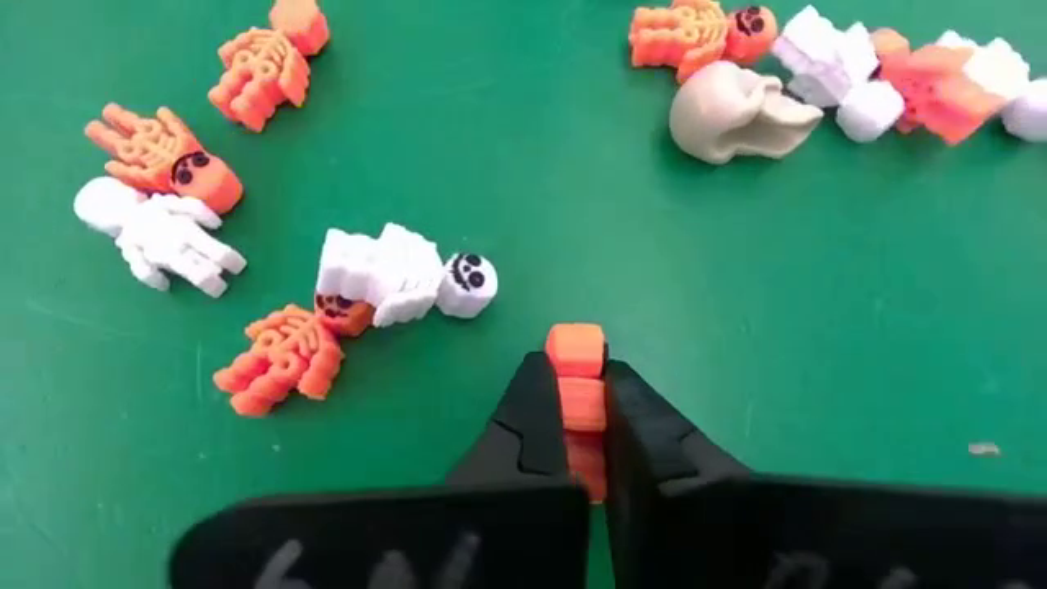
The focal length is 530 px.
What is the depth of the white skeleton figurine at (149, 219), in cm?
11.4
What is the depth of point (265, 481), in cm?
10.7
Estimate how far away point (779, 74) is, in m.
0.137
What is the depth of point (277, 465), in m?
0.108
